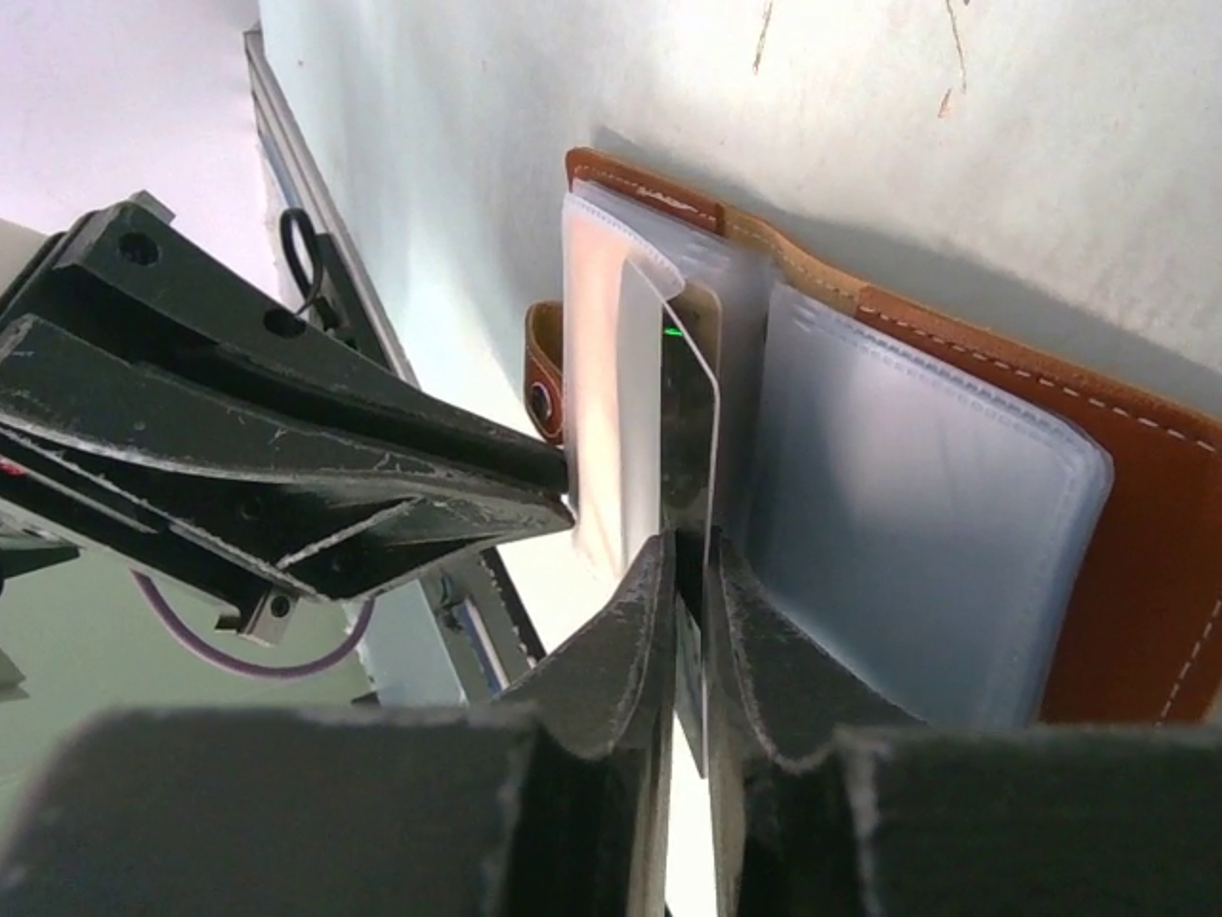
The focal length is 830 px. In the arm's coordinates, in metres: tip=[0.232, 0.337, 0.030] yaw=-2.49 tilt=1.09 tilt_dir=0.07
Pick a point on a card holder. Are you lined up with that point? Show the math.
Card holder: pixel (1213, 507)
Where the gripper would land if it went straight down: (777, 526)
Gap right in the picture ≈ 0.075 m
Gap up in the picture ≈ 0.034 m
Picture right, in the arm's axes = (cos(yaw), sin(yaw)) = (cos(-2.49), sin(-2.49)) = (-0.795, -0.606)
Picture up, in the arm's axes = (-sin(yaw), cos(yaw)) = (0.606, -0.795)
Move = gap right · picture right + gap up · picture up = 0.075 · (-0.795, -0.606) + 0.034 · (0.606, -0.795) = (-0.039, -0.072) m
New position = tip + move = (0.232, 0.337) + (-0.039, -0.072) = (0.193, 0.265) m
Distance to move = √((-0.039)² + (-0.072)²) = 0.082 m
Lined up (within 0.02 m)? 0.082 ≥ 0.02, so no
